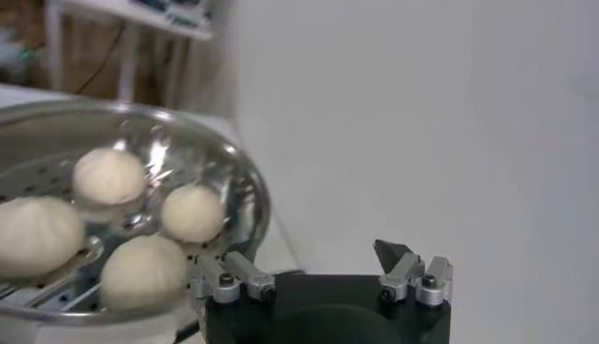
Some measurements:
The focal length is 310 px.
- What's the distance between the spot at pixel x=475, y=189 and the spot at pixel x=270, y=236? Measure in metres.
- 0.409 m
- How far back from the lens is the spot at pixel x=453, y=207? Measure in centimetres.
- 34.2 cm
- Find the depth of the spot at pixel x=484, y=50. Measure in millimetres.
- 325 mm
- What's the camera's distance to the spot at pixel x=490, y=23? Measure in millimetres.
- 322 mm
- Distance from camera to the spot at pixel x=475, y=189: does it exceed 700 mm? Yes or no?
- No
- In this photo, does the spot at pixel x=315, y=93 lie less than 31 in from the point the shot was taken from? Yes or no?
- Yes
